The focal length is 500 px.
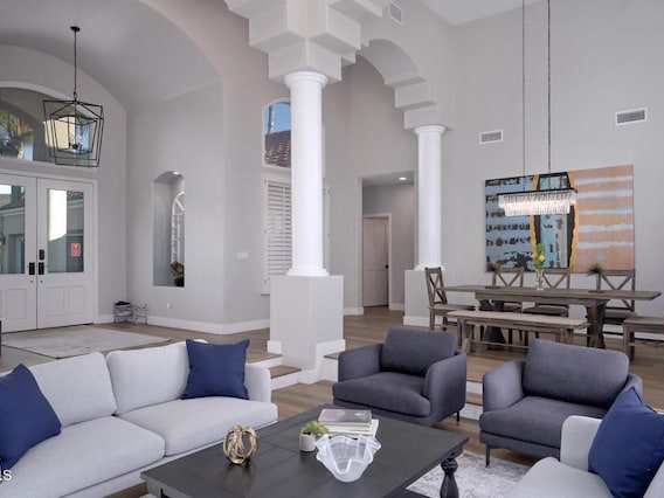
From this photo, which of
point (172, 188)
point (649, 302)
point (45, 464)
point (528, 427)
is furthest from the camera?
point (172, 188)

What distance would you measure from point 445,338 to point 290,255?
4.62 m

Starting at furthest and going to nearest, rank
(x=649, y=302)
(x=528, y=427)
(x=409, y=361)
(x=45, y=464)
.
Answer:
1. (x=649, y=302)
2. (x=409, y=361)
3. (x=528, y=427)
4. (x=45, y=464)

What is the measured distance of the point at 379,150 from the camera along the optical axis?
940 centimetres

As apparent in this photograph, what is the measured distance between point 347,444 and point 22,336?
6703 mm

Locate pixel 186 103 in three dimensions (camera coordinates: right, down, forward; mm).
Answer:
(-2241, -2242, 7762)

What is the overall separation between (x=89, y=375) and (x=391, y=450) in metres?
1.91

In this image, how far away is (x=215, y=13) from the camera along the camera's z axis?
23.3ft

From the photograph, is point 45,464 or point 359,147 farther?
point 359,147

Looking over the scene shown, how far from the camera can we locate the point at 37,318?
7.84 meters

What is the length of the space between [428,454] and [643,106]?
636cm

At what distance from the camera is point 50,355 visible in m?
5.67

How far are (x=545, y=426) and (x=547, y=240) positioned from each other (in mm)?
4936

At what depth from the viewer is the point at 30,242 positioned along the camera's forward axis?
7.75m

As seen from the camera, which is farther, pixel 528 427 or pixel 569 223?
pixel 569 223

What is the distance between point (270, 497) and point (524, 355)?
445 centimetres

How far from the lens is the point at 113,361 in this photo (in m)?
3.32

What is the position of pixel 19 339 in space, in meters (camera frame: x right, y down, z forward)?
(-4.25, 1.23, 6.87)

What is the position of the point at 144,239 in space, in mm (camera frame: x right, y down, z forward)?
(-3159, -168, 8491)

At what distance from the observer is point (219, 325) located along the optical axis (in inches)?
284

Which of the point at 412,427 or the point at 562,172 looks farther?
the point at 562,172

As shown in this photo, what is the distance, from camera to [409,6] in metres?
7.26

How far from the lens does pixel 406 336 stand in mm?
4257
